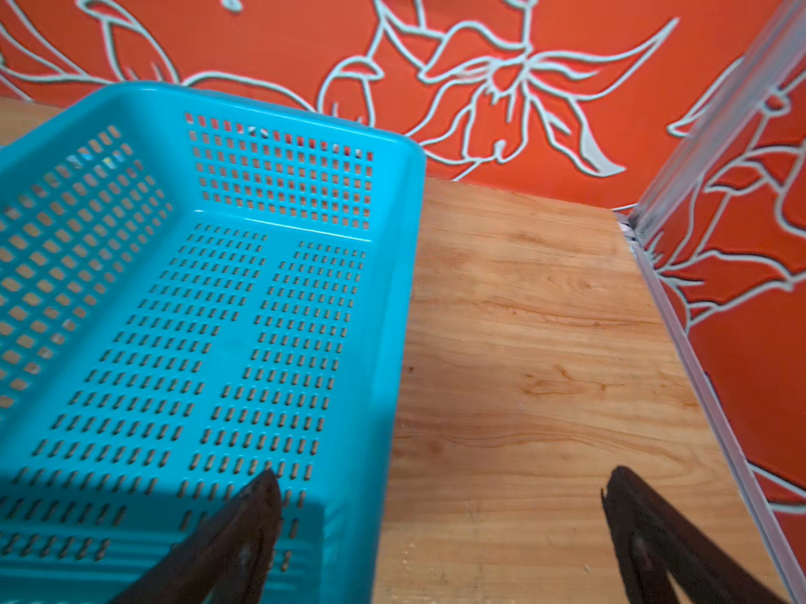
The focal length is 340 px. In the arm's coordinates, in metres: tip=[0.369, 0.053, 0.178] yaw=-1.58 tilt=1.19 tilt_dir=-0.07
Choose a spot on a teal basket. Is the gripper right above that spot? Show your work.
Teal basket: pixel (196, 229)
Spot straight below the gripper: (400, 554)
Gap right in the image ~ -0.220 m
Gap up in the image ~ 0.241 m
Image right, in the arm's axes = (cos(yaw), sin(yaw)) = (cos(-1.58), sin(-1.58)) = (-0.009, -1.000)
Image up, in the arm's axes = (-sin(yaw), cos(yaw)) = (1.000, -0.009)
Move = gap right * image right + gap up * image up = -0.220 * (-0.009, -1.000) + 0.241 * (1.000, -0.009) = (0.243, 0.218) m
Target = tip + move = (0.369, 0.053) + (0.243, 0.218) = (0.612, 0.271) m
Distance to move = sqrt(0.243**2 + 0.218**2) = 0.326 m
Lined up (within 0.02 m)? 0.326 >= 0.02, so no
